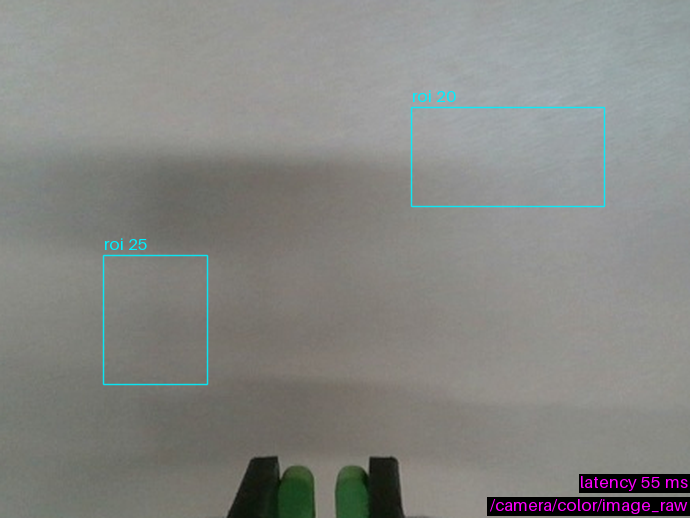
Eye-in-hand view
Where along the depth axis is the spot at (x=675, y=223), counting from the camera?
approx. 19.9cm
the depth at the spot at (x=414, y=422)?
approx. 21.8cm
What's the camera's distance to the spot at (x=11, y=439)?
approx. 22.9cm
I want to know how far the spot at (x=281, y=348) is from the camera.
approx. 21.6cm
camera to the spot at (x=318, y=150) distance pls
approx. 20.2cm
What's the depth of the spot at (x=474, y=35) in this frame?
approx. 19.2cm
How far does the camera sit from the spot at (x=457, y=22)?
approx. 19.2cm
